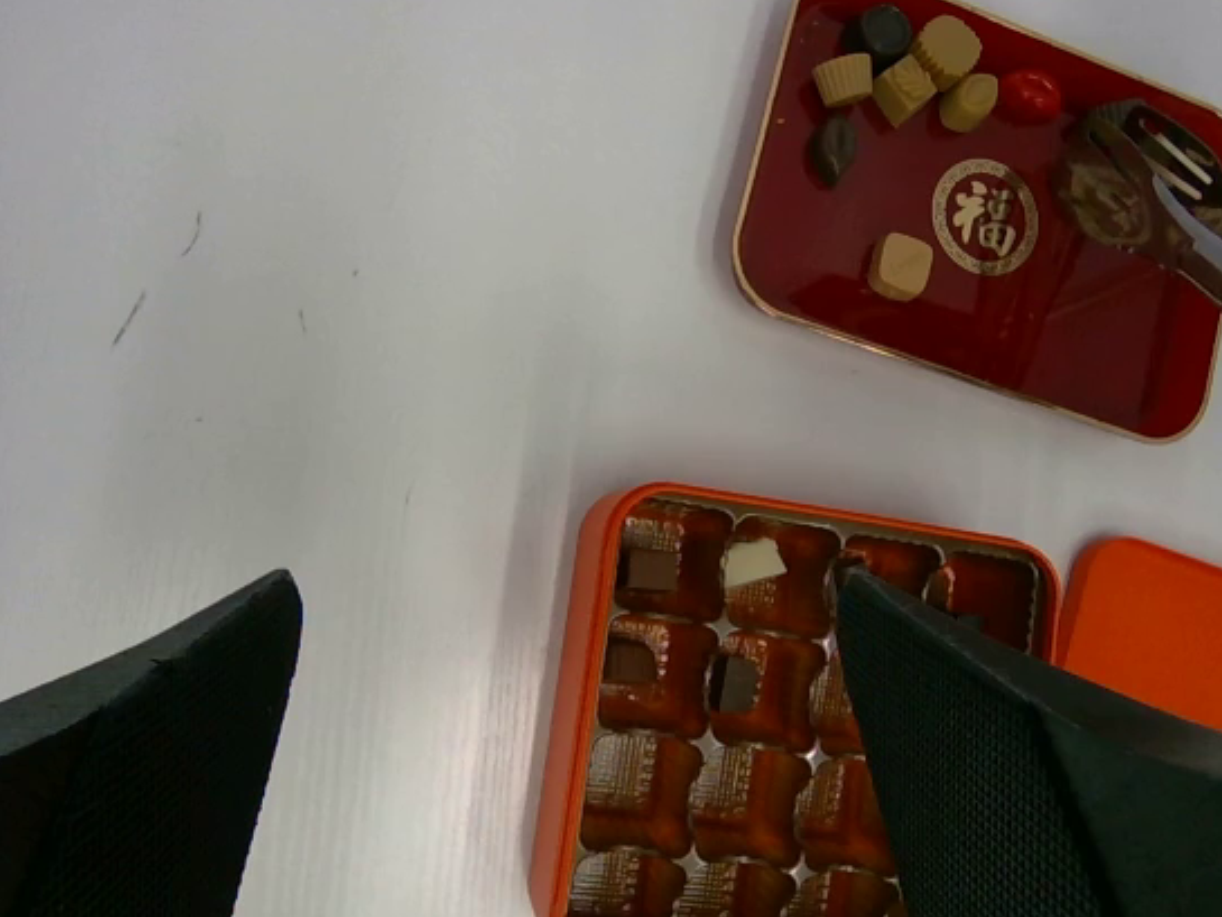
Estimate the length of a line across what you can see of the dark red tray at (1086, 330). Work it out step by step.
Real span: about 16.1 cm
Edges: (945, 367), (1052, 44)
Span in the image = sqrt((1052 - 945)^2 + (367 - 44)^2) = 340 px
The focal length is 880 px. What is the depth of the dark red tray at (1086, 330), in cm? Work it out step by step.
Distance from the camera = focal length * real span / span in the image = 880 * 16.1 / 340 = 41.7 cm
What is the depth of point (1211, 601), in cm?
41.2
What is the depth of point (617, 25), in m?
0.378
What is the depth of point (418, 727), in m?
0.346
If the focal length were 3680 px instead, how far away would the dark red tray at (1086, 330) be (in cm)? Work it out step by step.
Distance from the camera = focal length * real span / span in the image = 3680 * 16.1 / 340 = 174.3 cm
